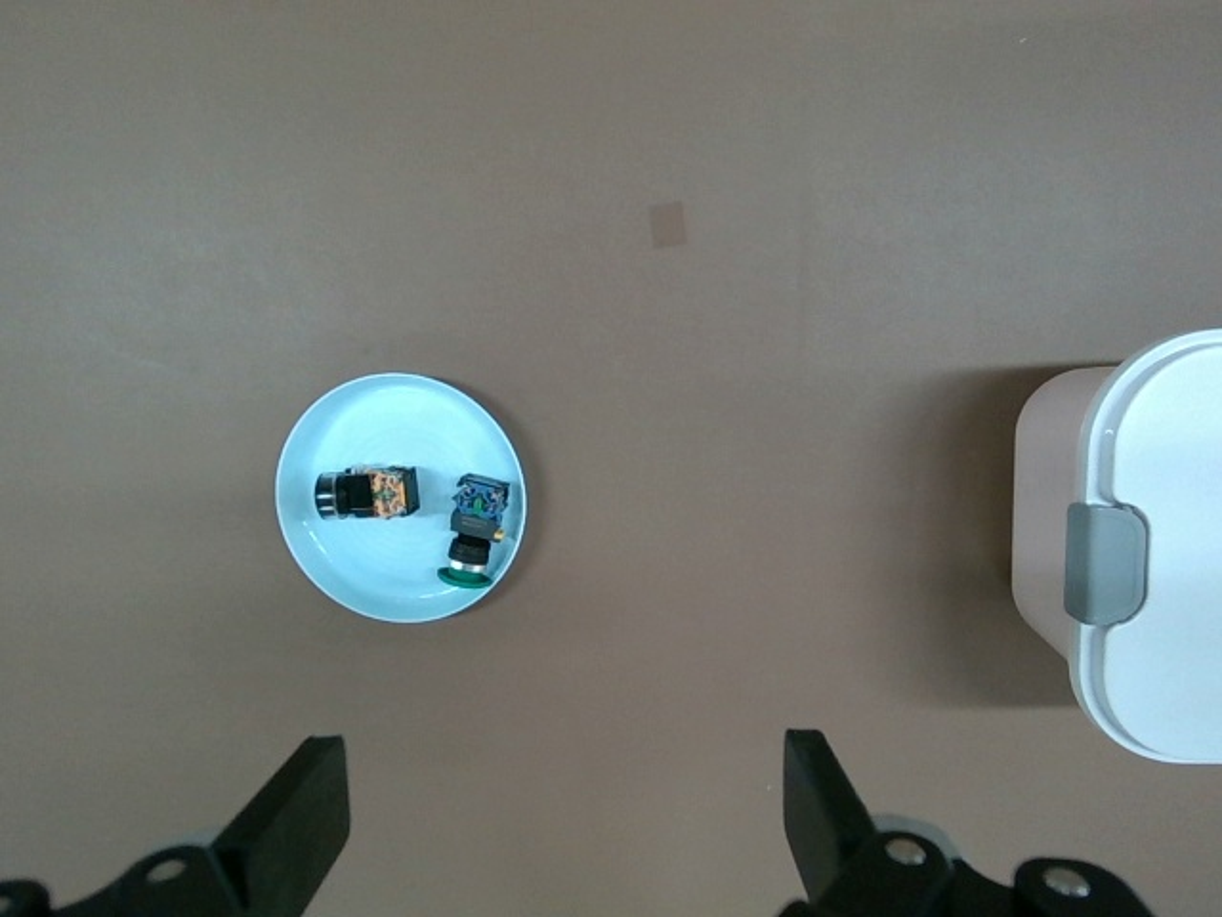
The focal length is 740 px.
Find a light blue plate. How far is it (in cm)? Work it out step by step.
Position in the image: (375, 564)
Opposite edges: (275, 498), (526, 498)
Size in the image = 526 − 275 = 251 px
Physical size ≈ 18.3 cm
Distance from the camera = focal length × physical size / size in the image = 740 × 18.3 / 251 = 54.0 cm
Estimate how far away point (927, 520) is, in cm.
53.8
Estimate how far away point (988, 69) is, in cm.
49.2
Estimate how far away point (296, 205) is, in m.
0.525
